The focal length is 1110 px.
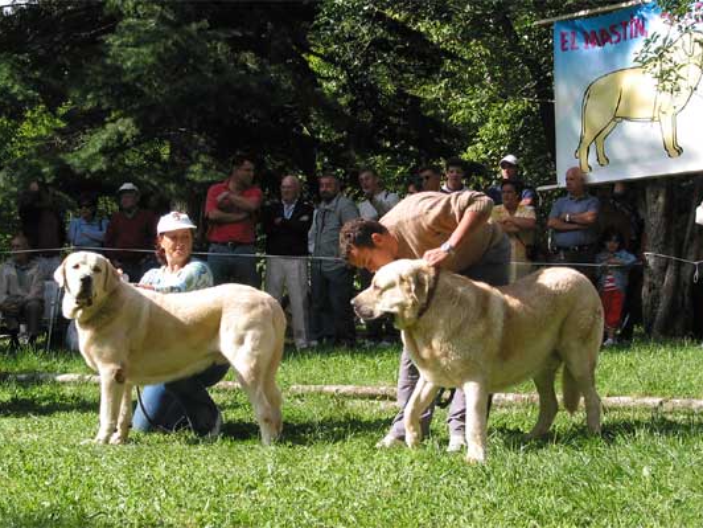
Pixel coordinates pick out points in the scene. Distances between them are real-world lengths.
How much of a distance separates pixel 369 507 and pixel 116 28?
9.54 meters

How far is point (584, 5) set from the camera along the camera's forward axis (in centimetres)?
1668

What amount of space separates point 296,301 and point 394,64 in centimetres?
592

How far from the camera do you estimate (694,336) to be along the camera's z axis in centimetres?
1475

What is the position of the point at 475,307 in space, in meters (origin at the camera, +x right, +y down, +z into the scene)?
(0.73, 0.26, 6.59)

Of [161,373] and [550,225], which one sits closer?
[161,373]

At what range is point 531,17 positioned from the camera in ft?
59.7

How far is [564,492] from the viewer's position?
5.22m

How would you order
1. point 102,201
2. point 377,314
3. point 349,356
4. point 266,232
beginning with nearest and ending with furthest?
1. point 377,314
2. point 349,356
3. point 266,232
4. point 102,201

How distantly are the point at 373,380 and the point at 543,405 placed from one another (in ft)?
9.00

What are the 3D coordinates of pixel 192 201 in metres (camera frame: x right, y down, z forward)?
(-2.00, -0.78, 13.99)

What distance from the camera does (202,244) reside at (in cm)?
1452

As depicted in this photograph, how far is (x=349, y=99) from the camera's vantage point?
674 inches

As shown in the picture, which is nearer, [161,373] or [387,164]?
[161,373]

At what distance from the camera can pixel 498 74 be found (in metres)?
19.8

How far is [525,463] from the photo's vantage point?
588 cm

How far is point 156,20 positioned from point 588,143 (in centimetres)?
540

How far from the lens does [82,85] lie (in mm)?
13113

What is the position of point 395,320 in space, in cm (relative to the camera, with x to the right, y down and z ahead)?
(26, 33, 656)

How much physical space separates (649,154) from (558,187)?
4.10ft

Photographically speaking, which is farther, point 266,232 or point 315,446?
point 266,232

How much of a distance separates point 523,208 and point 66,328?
597 centimetres

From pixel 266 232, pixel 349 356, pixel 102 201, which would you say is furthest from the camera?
pixel 102 201
